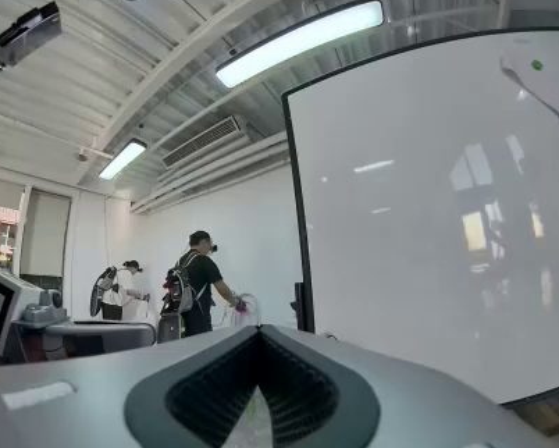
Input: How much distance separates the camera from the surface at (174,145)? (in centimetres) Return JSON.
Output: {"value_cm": 251}
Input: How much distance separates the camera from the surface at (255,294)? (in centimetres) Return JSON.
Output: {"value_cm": 249}
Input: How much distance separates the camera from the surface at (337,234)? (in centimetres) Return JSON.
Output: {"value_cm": 47}
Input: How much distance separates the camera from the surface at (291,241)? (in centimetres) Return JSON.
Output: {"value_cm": 240}
